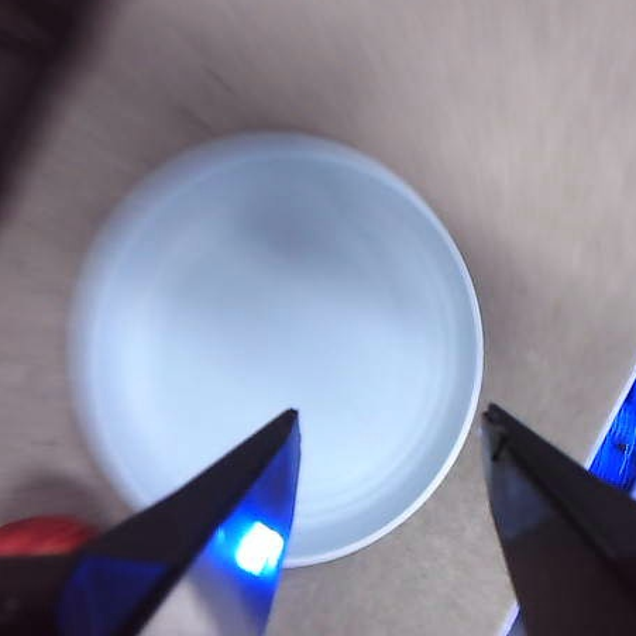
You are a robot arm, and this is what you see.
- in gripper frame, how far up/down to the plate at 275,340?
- down by 5.9 cm
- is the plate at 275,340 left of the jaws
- yes
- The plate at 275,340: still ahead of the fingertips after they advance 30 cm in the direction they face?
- no
